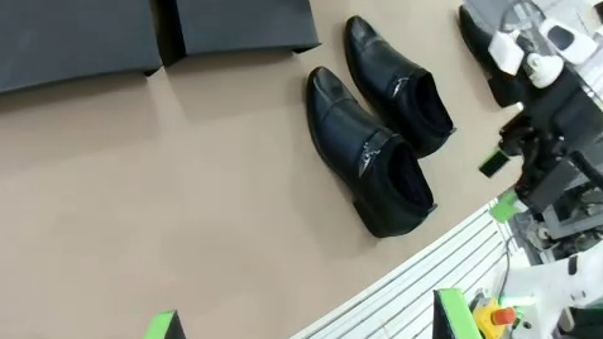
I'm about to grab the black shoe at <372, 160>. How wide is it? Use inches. Around 3.9 inches across.
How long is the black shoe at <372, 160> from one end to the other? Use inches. Roughly 10.5 inches.
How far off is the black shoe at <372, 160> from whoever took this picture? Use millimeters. 600 millimeters.
